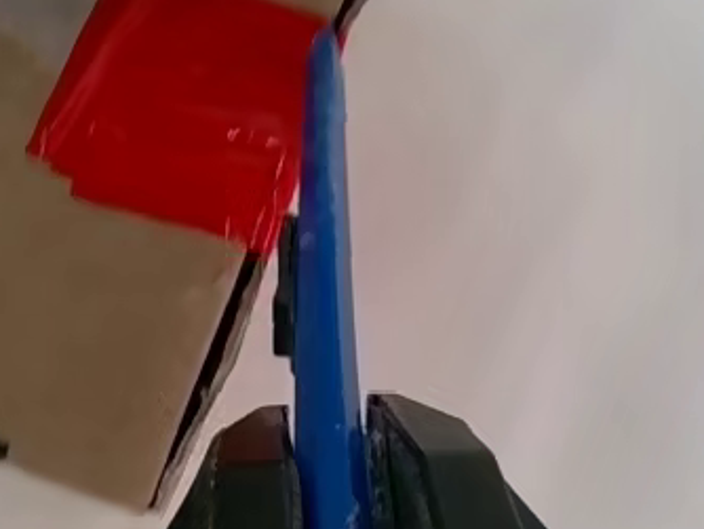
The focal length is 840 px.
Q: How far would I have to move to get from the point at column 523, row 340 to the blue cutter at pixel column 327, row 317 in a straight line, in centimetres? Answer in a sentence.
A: Taking depth into account, the point at column 523, row 340 and the blue cutter at pixel column 327, row 317 are 13.1 cm apart.
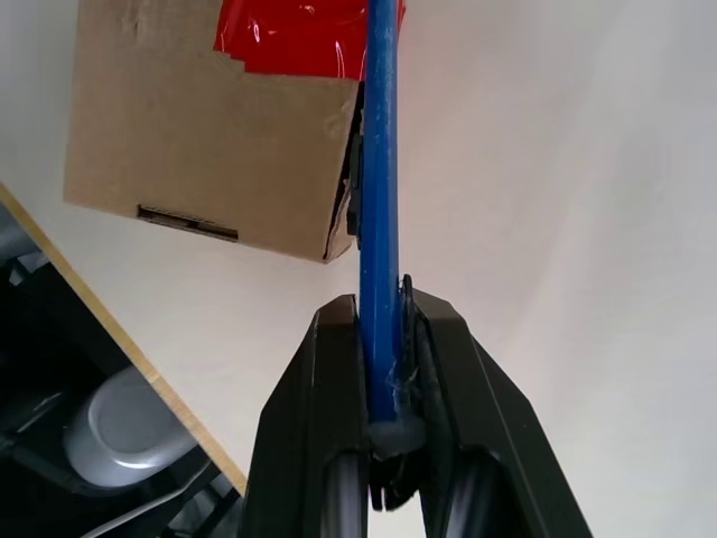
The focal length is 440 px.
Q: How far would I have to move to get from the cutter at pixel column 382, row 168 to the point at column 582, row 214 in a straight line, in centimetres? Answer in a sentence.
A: Taking depth into account, the cutter at pixel column 382, row 168 and the point at column 582, row 214 are 11.7 cm apart.
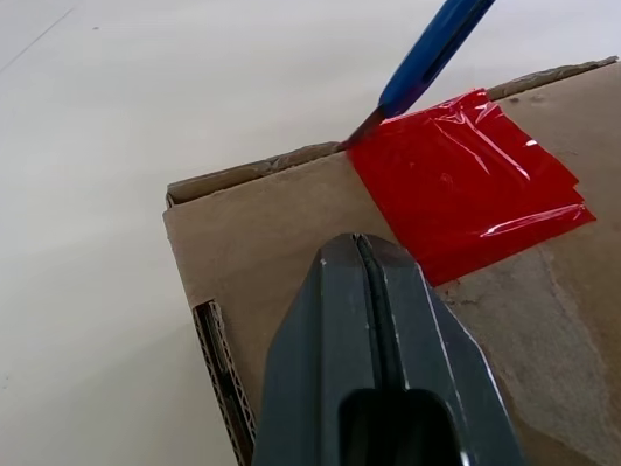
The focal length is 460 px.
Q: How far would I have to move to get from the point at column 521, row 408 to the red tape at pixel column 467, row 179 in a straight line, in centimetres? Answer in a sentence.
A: Taking depth into account, the point at column 521, row 408 and the red tape at pixel column 467, row 179 are 5.6 cm apart.
